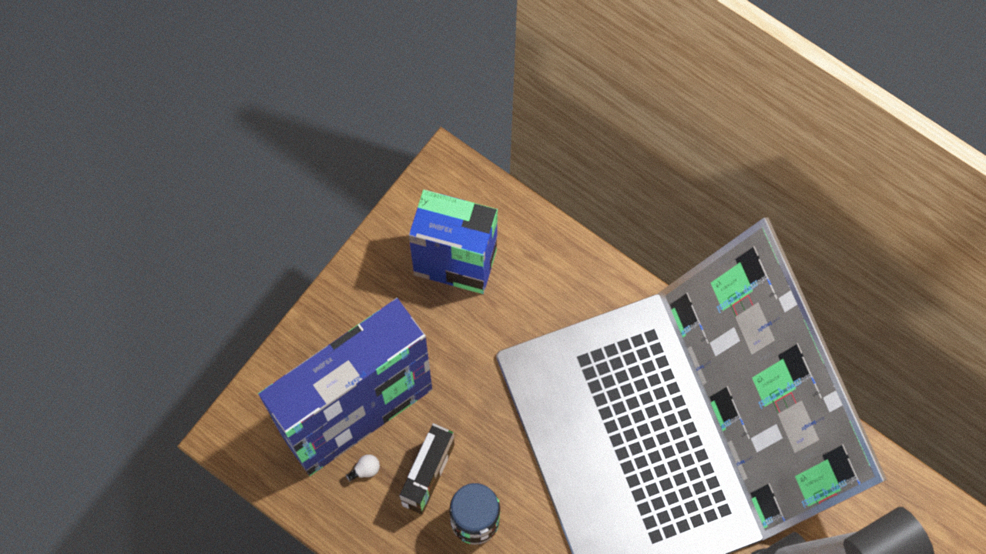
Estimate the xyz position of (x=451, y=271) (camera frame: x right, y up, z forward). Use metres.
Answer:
(-0.055, 0.007, 2.088)

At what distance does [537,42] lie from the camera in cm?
227.2

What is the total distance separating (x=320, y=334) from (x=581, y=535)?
0.43 metres

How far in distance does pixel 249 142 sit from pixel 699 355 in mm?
1169

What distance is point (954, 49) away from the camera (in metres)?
3.00

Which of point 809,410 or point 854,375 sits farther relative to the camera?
point 854,375

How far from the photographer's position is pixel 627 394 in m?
2.09

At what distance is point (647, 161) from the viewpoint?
7.770 feet

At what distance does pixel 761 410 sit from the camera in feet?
6.59

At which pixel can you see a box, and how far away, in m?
[350,387], 1.829 m

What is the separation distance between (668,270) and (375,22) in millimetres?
765

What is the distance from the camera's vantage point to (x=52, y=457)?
2.76 m

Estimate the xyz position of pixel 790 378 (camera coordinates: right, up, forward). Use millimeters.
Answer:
(366, -126, 1968)

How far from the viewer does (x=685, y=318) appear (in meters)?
2.10

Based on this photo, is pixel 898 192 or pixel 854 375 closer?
pixel 898 192

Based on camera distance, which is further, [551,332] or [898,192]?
[551,332]

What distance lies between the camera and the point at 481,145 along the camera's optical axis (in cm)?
293.8

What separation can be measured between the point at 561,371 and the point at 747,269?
0.28 metres
